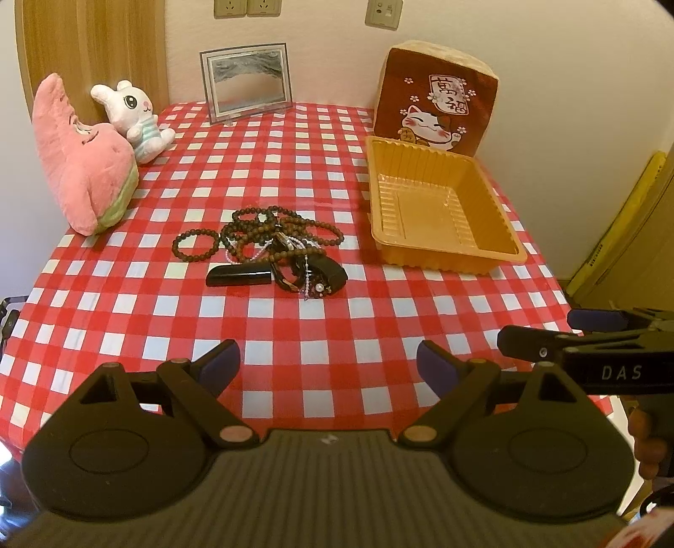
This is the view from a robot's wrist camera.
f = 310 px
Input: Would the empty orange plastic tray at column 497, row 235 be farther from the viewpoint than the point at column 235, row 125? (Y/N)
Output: N.
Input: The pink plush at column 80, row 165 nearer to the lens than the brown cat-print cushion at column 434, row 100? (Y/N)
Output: Y.
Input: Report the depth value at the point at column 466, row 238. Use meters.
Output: 0.460 m.
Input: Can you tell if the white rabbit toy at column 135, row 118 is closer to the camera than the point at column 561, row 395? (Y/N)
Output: N.
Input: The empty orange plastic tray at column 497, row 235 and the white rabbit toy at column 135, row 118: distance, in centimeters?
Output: 60.8 cm.
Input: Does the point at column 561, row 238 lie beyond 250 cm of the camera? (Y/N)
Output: N.
